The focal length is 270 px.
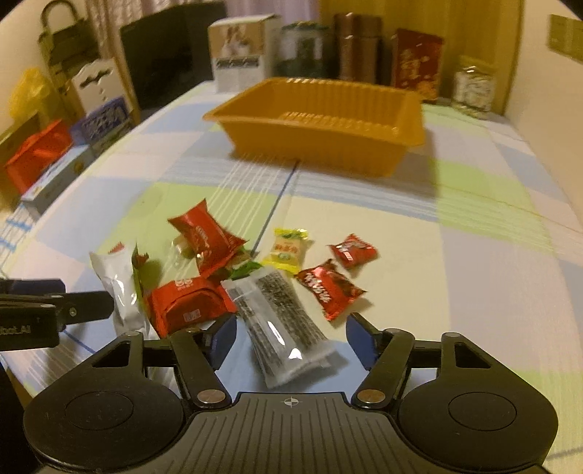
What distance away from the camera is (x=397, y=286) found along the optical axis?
209 mm

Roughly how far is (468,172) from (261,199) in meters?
0.292

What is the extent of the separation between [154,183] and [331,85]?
321 mm

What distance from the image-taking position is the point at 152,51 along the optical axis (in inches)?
25.81

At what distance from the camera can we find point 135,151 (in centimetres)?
40.0

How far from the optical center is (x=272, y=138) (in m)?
0.315

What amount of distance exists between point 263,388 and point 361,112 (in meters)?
0.427

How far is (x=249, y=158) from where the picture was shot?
0.352 meters

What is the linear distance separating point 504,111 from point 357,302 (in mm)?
729

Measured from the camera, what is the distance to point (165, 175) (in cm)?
33.7

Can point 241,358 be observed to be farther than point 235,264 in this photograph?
No

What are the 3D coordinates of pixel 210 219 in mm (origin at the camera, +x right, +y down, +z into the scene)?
(-68, -27, 219)

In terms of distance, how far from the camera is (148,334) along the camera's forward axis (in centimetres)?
17.7

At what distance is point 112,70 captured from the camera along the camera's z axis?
3.271 feet

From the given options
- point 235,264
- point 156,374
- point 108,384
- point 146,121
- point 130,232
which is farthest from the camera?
point 146,121

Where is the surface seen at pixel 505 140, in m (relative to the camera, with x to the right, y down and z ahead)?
(0.443, -0.234, 0.401)

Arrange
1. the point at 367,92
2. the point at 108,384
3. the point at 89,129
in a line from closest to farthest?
the point at 108,384 → the point at 367,92 → the point at 89,129

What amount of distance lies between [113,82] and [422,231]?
164.0 centimetres

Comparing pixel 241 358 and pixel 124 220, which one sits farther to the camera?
pixel 124 220

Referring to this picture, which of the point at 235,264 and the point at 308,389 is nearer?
the point at 308,389

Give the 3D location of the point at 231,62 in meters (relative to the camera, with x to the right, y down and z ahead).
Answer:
(-0.140, -0.433, 0.499)

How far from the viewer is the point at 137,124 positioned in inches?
34.65

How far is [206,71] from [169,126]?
0.464 metres
